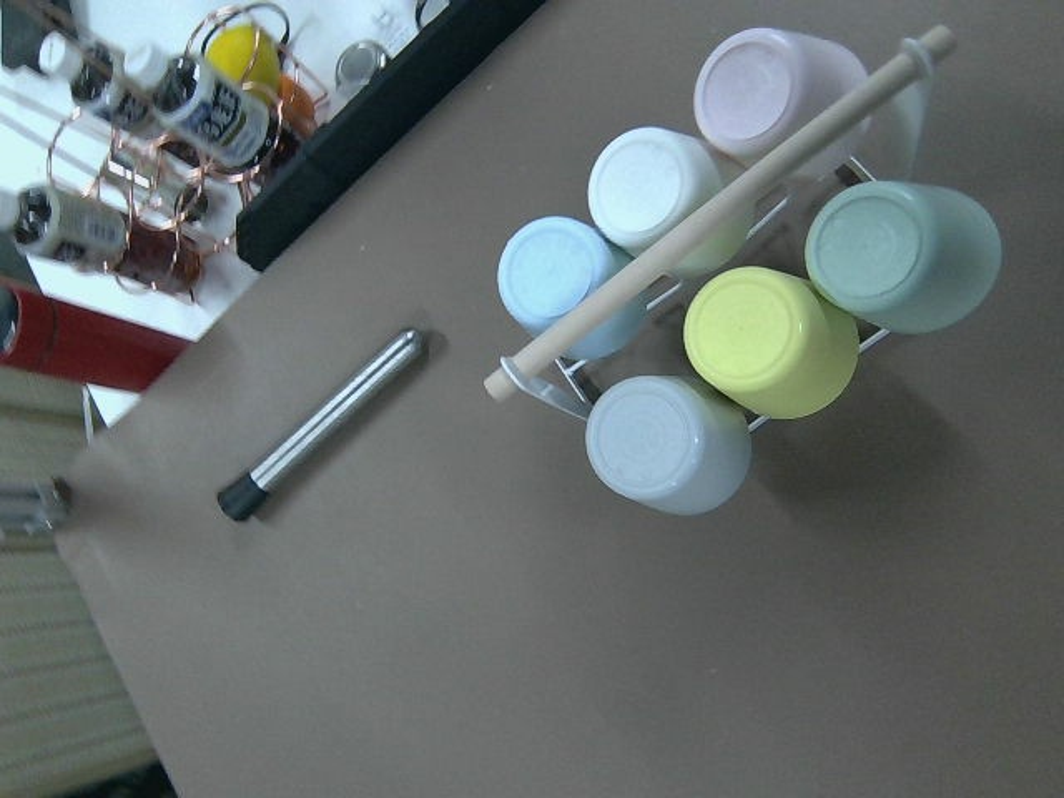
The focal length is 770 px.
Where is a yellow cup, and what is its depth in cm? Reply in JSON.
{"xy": [767, 339], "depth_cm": 34.1}
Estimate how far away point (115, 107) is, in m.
0.66
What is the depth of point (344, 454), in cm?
65.0
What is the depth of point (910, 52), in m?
0.32
